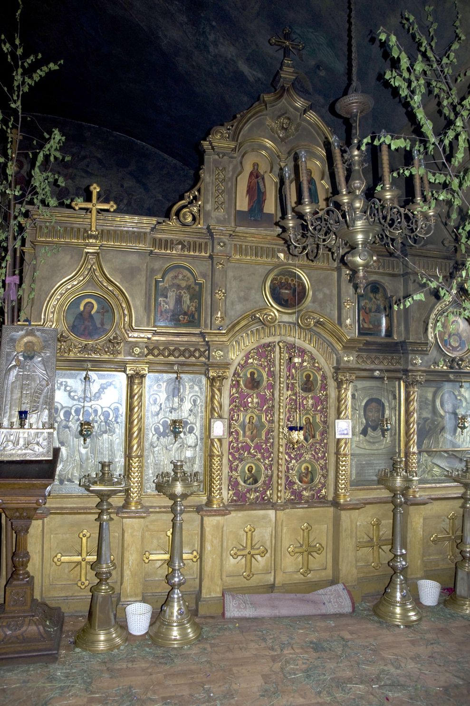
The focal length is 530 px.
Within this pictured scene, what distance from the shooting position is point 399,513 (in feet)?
18.9

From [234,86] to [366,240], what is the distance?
13.6 feet

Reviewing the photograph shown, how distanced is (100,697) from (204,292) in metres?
3.83

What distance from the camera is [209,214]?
19.1 ft

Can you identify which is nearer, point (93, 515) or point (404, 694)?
point (404, 694)

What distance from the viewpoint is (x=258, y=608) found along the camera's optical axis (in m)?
5.46

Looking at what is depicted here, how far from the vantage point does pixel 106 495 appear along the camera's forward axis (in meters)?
4.92

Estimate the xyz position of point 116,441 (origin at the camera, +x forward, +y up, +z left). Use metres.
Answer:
(5.58, -0.93, 1.26)

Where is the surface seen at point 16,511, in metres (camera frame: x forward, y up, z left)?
(4.58, -1.38, 1.90)

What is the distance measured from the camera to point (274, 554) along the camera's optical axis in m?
5.88

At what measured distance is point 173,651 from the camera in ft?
15.5

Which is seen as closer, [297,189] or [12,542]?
[12,542]

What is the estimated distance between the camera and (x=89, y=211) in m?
5.51

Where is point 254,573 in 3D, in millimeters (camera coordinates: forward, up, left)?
(5855, -2445, -221)

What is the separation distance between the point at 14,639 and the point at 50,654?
329mm

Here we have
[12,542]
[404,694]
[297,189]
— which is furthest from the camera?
[297,189]

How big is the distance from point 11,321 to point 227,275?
232 centimetres

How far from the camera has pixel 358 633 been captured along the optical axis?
5.15m

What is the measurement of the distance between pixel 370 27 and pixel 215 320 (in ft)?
11.1

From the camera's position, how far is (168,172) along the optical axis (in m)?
9.14

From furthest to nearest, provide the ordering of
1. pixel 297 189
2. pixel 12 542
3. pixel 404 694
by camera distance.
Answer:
1. pixel 297 189
2. pixel 12 542
3. pixel 404 694

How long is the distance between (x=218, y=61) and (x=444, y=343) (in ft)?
14.7
